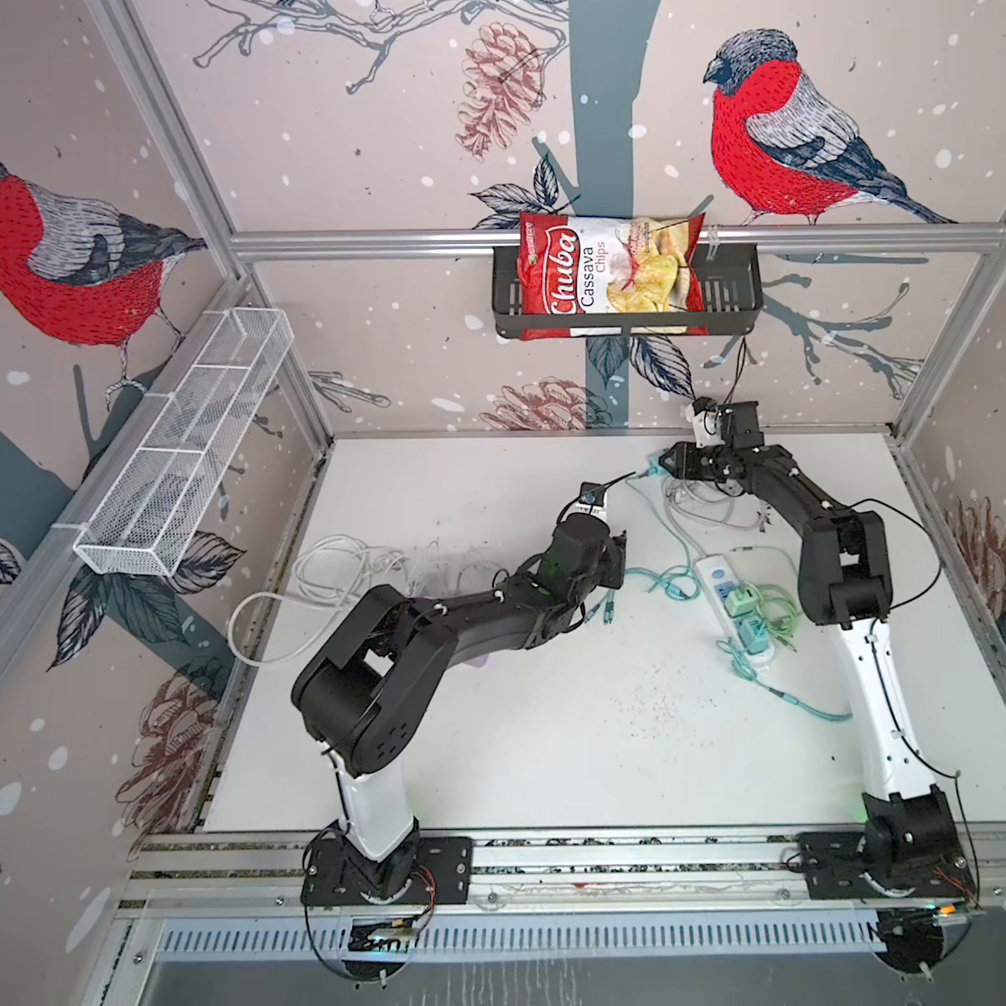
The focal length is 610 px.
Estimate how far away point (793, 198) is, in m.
0.951
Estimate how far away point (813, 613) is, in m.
0.741
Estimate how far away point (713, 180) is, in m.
0.932
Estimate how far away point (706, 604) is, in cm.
99.2
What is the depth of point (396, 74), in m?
0.820
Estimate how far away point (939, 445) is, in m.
1.204
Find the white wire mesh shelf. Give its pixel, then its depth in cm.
(185, 439), 80.7 cm
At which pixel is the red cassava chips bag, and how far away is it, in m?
(567, 263), 0.907 m
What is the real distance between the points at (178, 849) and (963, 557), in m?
1.287
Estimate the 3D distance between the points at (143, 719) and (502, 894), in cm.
50.5
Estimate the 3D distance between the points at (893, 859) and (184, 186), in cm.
125.3
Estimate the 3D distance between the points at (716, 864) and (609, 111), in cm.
101.6
